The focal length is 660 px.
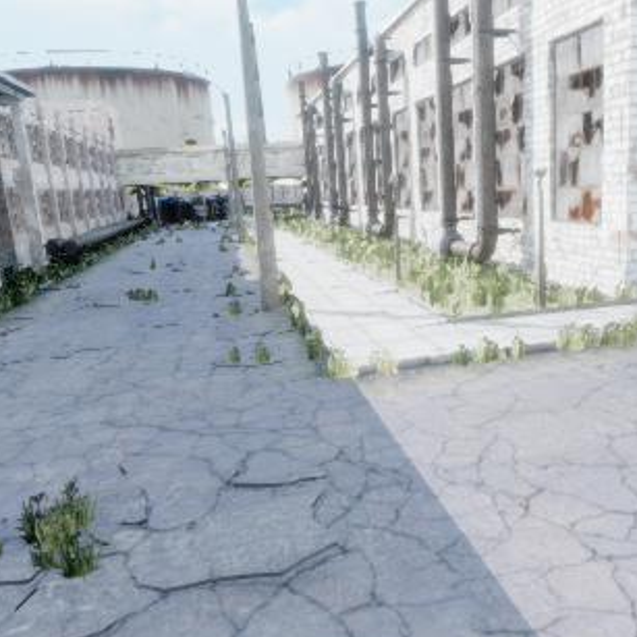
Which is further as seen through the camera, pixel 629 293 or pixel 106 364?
pixel 629 293

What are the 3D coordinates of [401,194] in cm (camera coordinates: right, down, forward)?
(480, -693, 3699)

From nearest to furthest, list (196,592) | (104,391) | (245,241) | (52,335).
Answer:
(196,592) → (104,391) → (52,335) → (245,241)

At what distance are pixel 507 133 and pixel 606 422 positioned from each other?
59.7ft

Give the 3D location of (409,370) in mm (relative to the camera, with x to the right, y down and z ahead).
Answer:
(1661, 930, 11627)

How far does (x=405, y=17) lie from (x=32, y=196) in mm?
19362

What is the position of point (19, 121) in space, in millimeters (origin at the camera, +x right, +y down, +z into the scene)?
(-13059, -8706, 31101)

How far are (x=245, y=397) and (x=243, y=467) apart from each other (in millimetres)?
2853

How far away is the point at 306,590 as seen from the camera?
552cm

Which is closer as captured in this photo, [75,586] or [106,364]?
[75,586]

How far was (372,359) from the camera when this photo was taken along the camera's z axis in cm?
1170

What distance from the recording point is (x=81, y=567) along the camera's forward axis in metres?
6.09

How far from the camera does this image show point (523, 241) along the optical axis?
21579mm

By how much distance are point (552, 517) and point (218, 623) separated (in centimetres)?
323

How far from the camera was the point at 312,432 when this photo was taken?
29.8ft

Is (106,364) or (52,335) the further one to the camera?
(52,335)

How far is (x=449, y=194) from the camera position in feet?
83.4

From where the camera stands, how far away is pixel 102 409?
36.0 feet

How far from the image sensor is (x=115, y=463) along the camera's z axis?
8.68 meters

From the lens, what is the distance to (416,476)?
7.43 meters

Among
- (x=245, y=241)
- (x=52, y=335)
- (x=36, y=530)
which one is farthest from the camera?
(x=245, y=241)

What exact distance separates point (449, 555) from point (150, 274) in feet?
83.0

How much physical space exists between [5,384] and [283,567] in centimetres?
922
